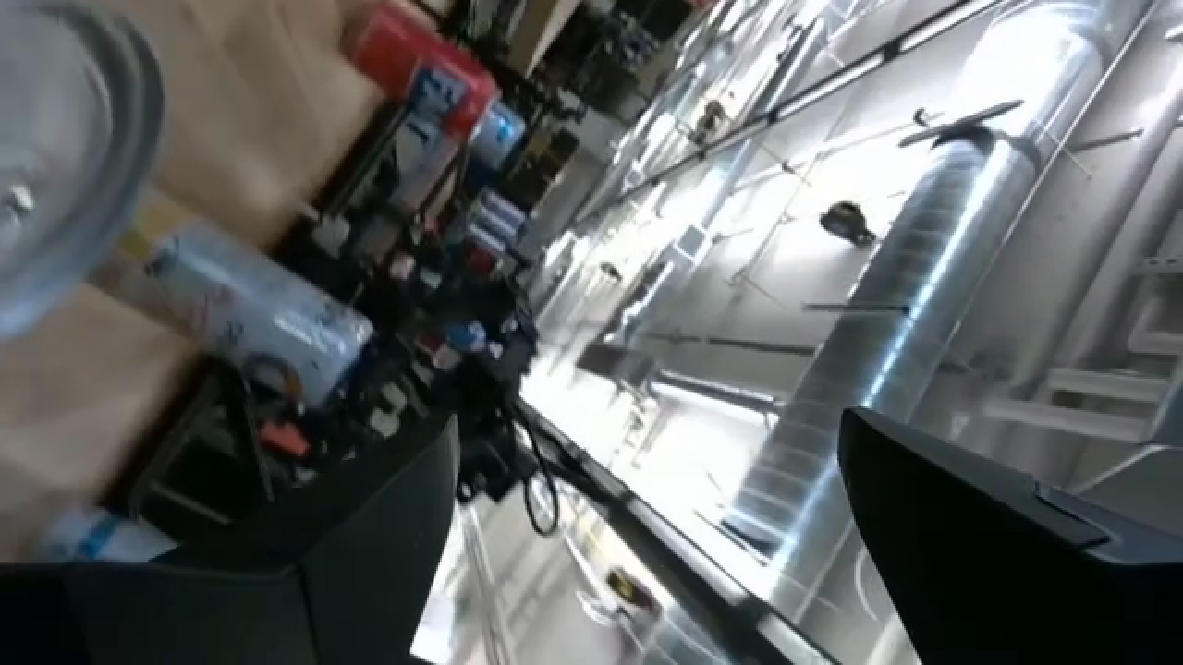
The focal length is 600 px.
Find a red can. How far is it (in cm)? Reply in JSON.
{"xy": [420, 67], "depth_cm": 47.9}
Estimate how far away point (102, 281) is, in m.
0.289
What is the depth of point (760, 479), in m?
2.462
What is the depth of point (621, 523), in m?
2.369
